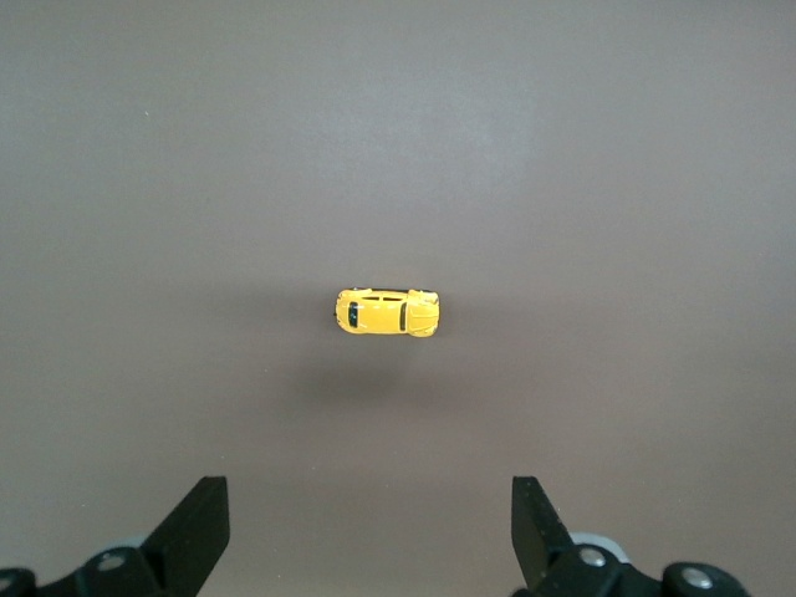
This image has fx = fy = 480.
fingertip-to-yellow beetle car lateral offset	left by 2.4 centimetres
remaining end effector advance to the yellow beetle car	30.1 centimetres
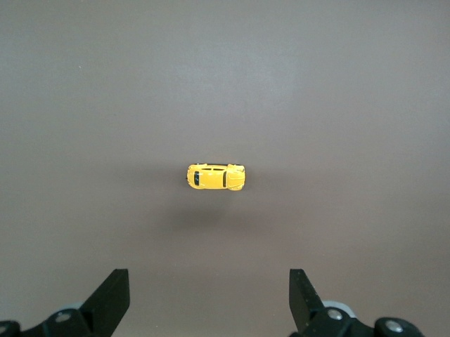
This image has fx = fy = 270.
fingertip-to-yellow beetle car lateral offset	left by 2.9 centimetres
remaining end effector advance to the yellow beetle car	30.4 centimetres
